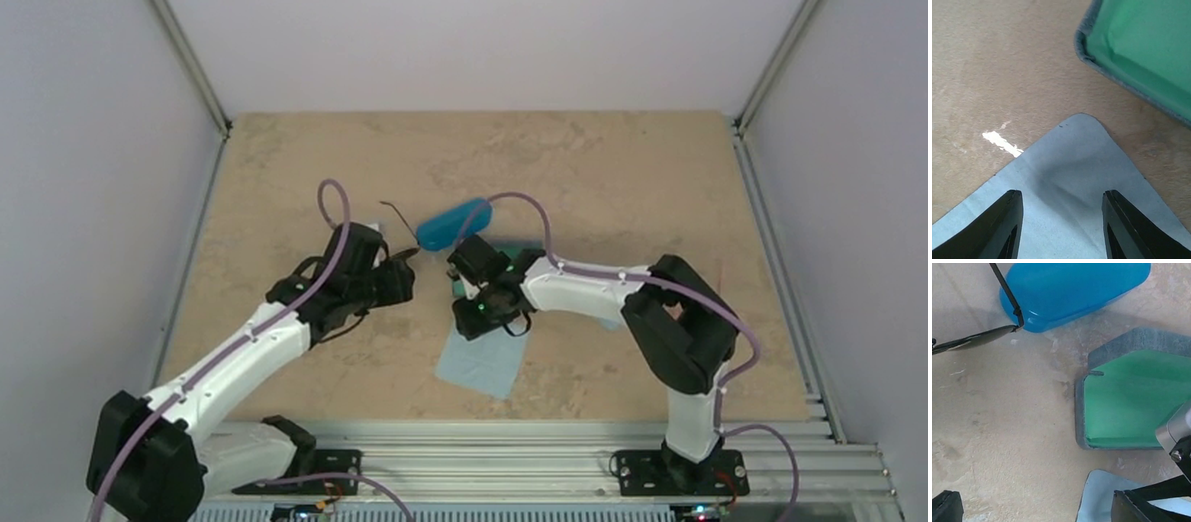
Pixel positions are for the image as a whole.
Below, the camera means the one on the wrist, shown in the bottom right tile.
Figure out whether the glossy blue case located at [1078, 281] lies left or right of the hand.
Right!

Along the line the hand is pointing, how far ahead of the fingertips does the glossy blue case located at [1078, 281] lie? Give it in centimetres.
18.0 centimetres in the pointing direction.

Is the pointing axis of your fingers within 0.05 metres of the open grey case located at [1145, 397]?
No

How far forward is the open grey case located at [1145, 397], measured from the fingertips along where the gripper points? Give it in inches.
7.3 inches ahead.

